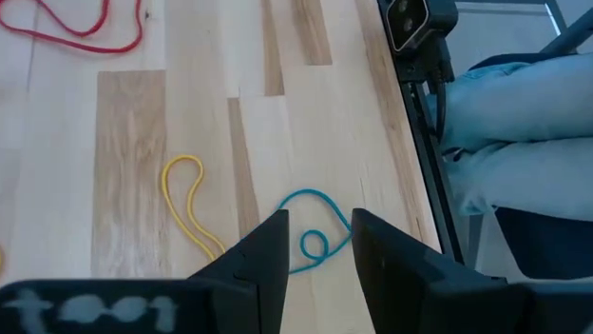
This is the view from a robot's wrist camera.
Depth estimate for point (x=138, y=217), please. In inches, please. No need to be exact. It's 8 inches away.
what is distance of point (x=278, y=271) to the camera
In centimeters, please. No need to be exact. 7 centimeters or so.
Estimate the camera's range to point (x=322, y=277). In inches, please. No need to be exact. Around 8 inches.
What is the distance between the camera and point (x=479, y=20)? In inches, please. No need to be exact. I'd say 54 inches.
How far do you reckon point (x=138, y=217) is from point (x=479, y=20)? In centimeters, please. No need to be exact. It comes to 166 centimeters.
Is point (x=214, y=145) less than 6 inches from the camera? No
